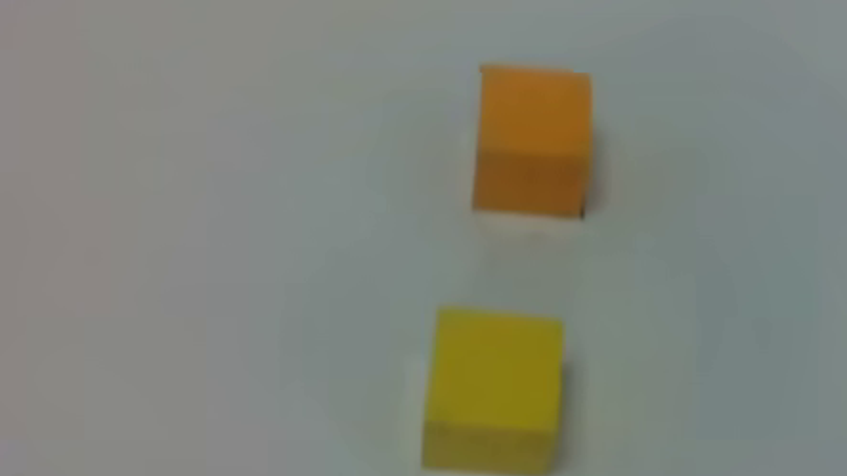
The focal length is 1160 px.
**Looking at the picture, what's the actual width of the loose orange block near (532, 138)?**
0.040 m.

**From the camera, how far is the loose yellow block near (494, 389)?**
0.359 m.

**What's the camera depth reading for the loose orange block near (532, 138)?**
0.411 m.

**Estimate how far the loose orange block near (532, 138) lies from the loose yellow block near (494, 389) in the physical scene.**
0.100 m.

